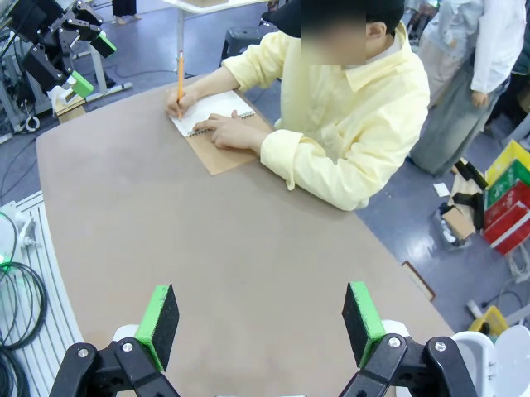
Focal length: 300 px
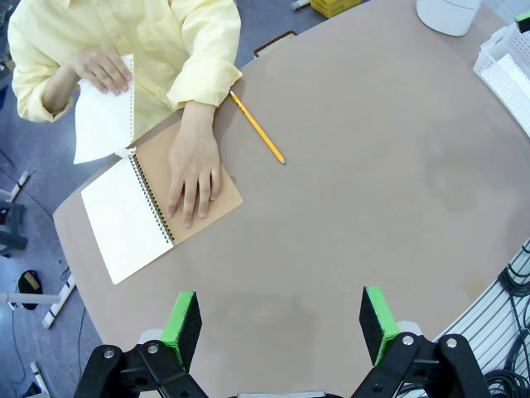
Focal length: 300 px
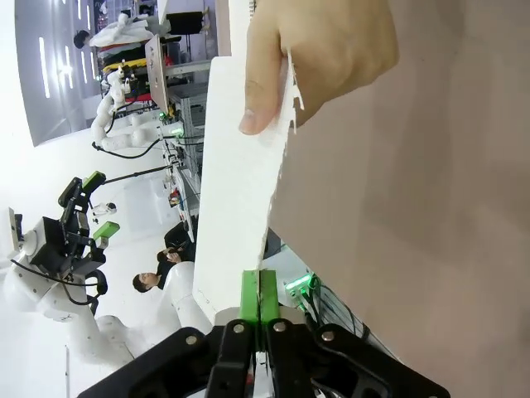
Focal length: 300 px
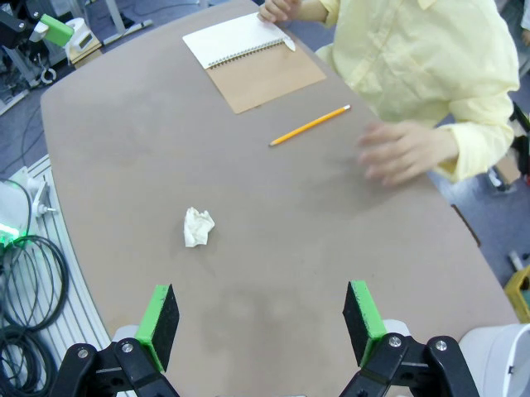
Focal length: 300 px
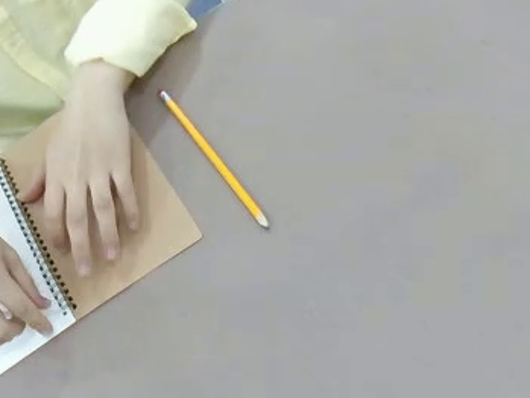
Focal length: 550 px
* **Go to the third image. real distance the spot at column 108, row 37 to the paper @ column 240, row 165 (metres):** 3.40
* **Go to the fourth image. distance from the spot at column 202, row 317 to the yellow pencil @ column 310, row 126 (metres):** 0.37
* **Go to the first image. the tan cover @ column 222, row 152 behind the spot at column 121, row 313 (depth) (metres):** 0.24
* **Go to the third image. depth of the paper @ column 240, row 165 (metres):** 0.19
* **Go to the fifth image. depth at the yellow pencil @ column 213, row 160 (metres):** 0.51
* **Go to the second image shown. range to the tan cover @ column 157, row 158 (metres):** 0.53
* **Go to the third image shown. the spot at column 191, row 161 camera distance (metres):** 2.38
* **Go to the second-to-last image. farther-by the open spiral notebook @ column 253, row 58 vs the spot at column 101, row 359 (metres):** 0.50
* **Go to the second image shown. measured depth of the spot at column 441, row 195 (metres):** 0.44
